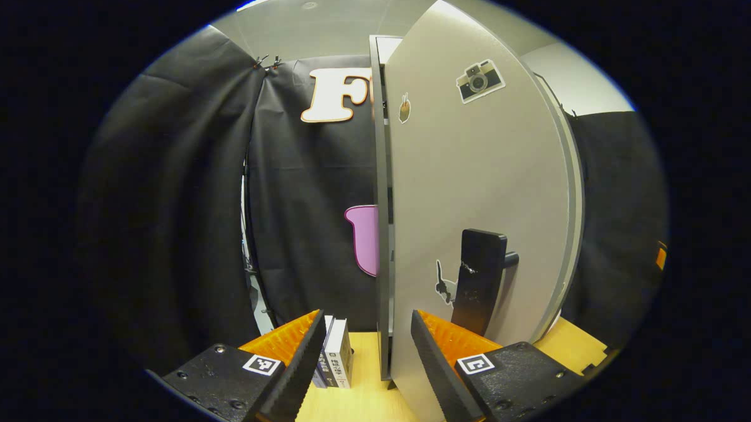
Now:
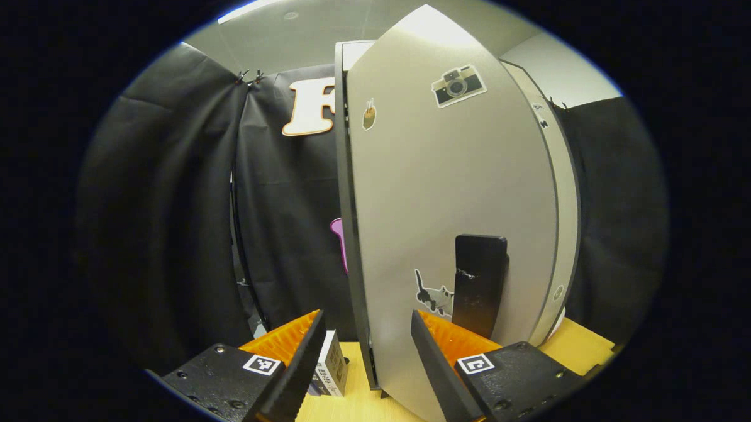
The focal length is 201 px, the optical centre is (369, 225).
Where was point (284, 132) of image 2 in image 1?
[303, 118]
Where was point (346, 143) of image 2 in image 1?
[385, 135]
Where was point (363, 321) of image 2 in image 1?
[387, 309]
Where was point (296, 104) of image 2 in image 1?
[316, 91]
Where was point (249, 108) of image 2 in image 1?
[265, 93]
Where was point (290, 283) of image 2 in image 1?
[299, 271]
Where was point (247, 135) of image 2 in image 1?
[263, 119]
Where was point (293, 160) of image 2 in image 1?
[309, 146]
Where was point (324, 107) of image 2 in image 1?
[345, 96]
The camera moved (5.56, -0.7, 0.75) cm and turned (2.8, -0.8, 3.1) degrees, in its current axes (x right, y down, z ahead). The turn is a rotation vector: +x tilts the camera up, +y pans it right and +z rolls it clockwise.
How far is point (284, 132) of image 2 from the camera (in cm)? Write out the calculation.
In image 1: (303, 118)
Lens distortion: too large to triangulate
Estimated depth ≈ 60.6 cm
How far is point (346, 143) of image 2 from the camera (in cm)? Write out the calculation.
In image 1: (385, 135)
Lens distortion: too large to triangulate
Estimated depth ≈ 28.1 cm
